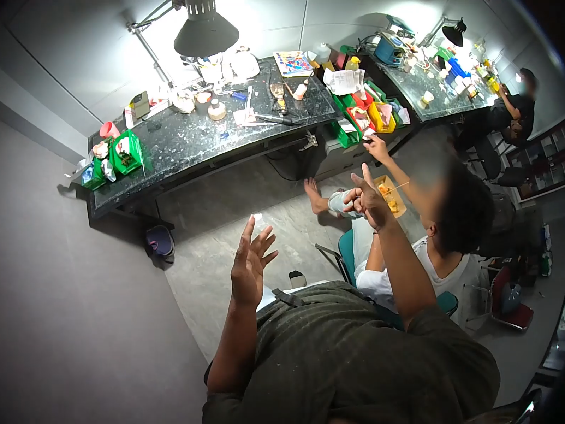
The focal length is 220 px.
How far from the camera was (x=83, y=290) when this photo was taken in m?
0.58

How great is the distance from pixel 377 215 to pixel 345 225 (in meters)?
1.11

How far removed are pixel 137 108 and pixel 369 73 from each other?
6.729 ft

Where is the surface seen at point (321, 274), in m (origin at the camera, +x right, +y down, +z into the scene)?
(0.266, 0.418, 1.419)

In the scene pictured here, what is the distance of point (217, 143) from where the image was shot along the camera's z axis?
79.4 cm

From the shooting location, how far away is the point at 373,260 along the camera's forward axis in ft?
2.61

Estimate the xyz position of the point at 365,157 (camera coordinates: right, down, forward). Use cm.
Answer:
(54.5, -36.2, 132.7)

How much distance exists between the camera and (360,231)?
1.01 meters

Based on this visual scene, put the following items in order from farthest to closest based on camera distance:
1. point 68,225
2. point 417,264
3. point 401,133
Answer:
point 401,133 > point 68,225 > point 417,264

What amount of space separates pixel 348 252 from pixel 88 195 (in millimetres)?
1317

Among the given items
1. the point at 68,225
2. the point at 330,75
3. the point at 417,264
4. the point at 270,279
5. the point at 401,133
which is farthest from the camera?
the point at 270,279

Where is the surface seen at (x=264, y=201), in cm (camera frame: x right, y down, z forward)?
(-12.8, -7.1, 151.0)

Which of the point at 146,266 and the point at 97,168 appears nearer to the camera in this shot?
the point at 97,168

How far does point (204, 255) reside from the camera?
1.36 meters

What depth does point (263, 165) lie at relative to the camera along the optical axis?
59.41 inches

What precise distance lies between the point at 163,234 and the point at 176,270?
334 millimetres

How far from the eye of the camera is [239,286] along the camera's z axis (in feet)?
1.13

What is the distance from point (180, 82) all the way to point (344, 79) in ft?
2.60

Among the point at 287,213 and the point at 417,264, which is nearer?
the point at 417,264

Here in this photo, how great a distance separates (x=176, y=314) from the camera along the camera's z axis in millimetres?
1210

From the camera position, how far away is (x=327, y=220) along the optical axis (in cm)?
151.5

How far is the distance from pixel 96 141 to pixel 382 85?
2.43m
